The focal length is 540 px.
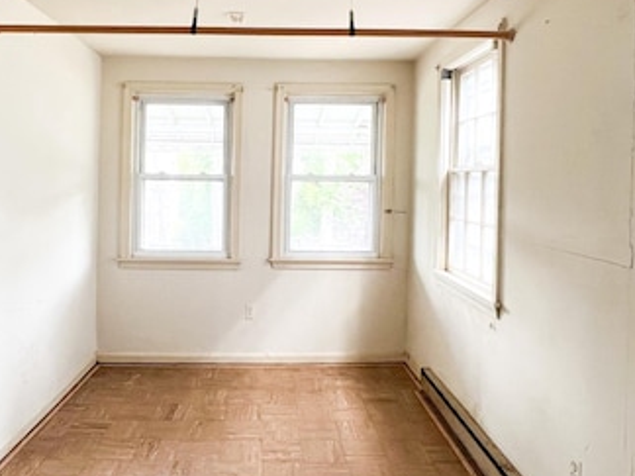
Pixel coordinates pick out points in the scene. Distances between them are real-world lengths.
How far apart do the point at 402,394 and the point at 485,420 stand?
0.92 metres

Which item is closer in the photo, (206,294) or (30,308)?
(30,308)

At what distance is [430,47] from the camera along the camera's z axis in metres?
3.76

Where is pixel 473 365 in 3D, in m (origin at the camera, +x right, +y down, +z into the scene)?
(0.83, 0.68, 3.13)

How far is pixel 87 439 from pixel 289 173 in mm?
2307

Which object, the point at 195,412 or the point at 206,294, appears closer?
the point at 195,412

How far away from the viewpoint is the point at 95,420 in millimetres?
3215

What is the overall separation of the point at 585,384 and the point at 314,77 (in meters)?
2.89

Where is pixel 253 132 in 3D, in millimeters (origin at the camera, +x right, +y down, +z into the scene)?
(-512, -836, 4130)

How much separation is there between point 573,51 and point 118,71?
318cm

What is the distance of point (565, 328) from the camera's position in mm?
2183

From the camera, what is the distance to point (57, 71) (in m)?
3.13

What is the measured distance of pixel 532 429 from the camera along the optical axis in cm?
248

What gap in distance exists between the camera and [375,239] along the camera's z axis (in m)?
4.40

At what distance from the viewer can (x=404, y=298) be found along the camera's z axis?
445 centimetres

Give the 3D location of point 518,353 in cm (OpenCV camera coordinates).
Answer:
(88, 50, 259)

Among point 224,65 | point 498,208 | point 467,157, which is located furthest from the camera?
point 224,65

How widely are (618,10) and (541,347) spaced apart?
1315 mm

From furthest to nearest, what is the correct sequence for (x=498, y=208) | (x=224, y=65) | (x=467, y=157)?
1. (x=224, y=65)
2. (x=467, y=157)
3. (x=498, y=208)

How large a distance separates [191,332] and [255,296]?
1.89ft

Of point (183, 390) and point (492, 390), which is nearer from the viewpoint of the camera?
point (492, 390)

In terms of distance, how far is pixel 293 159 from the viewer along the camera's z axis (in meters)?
4.25

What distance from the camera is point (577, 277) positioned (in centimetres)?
209
